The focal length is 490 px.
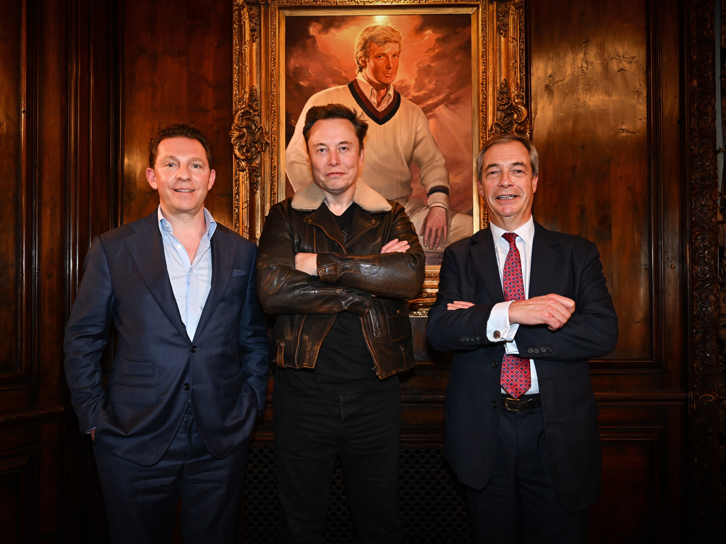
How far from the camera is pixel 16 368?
252cm

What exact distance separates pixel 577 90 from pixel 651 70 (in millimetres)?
458

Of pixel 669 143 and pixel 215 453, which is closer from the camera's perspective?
pixel 215 453

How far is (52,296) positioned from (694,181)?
383cm

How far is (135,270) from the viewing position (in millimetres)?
2078

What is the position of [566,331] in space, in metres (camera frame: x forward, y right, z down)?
(1.94, 0.80, 0.24)

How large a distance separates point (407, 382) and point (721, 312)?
1.92m

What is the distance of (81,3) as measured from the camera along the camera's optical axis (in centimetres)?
285

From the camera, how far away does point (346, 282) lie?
211 centimetres

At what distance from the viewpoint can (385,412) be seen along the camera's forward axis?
2.24 meters

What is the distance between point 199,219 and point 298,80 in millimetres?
1434

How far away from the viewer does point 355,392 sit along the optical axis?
2190 mm

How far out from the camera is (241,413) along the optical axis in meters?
2.12

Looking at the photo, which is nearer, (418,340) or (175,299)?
(175,299)

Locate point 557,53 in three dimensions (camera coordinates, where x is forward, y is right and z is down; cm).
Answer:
(323, 126, -143)

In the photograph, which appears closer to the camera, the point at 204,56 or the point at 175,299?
the point at 175,299

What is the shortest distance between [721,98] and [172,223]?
10.7 ft

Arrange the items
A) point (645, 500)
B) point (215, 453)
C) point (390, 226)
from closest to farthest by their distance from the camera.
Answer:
point (215, 453) < point (390, 226) < point (645, 500)

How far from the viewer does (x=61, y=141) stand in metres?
2.69

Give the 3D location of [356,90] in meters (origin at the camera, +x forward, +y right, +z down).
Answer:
(3.21, -0.04, -1.20)

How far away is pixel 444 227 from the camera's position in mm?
3208

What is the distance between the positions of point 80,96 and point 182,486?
2286 millimetres

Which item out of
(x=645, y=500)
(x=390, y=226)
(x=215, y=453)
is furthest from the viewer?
(x=645, y=500)
